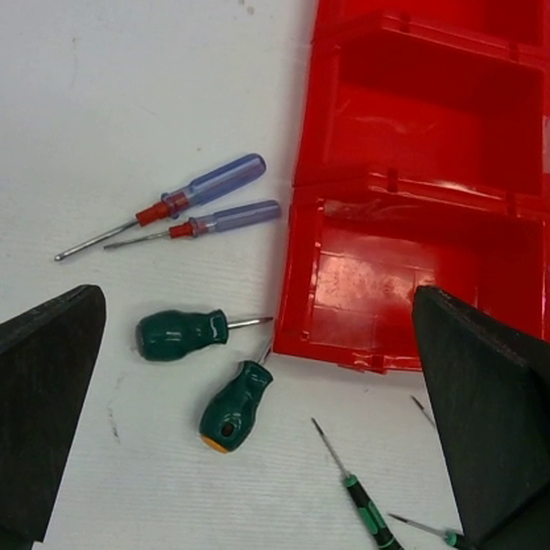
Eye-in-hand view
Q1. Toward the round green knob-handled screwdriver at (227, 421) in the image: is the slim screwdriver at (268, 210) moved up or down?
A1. down

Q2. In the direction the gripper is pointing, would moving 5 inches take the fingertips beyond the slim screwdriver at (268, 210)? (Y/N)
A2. N

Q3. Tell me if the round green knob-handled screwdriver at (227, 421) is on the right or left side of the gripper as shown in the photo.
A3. left

